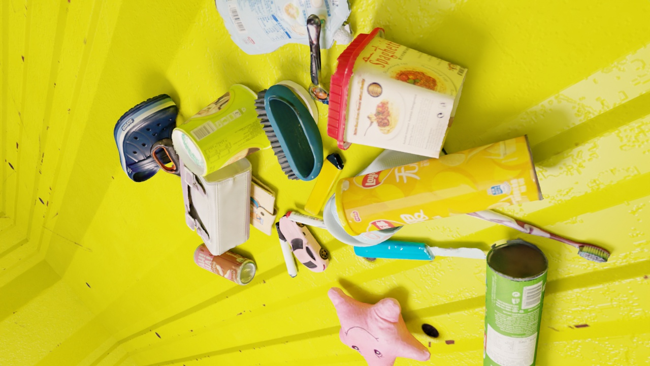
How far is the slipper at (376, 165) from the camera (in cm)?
62.7
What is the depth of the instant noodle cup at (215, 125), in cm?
70.3
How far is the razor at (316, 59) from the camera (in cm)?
57.3
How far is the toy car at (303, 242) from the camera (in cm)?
82.6
